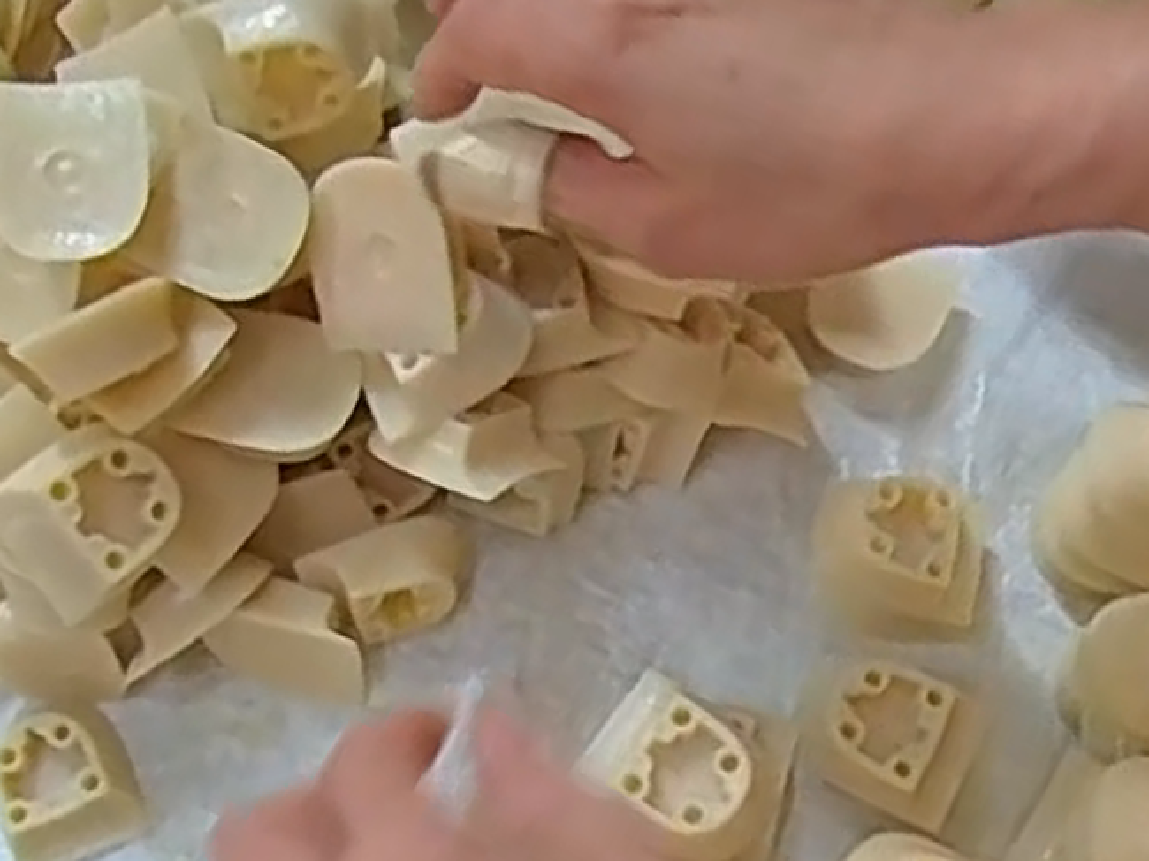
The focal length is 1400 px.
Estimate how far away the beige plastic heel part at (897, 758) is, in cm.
38.2
